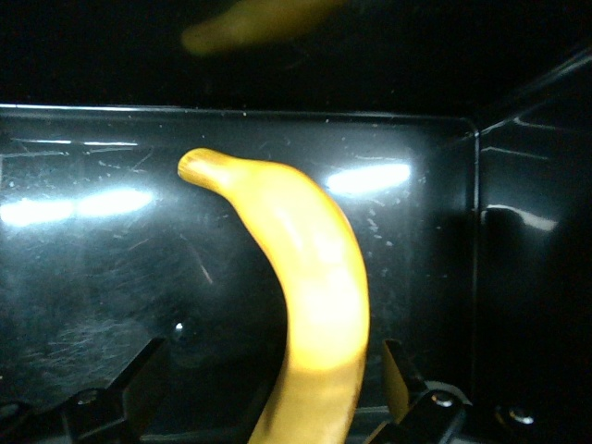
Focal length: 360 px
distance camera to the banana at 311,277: 14 centimetres.
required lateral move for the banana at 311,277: Right.
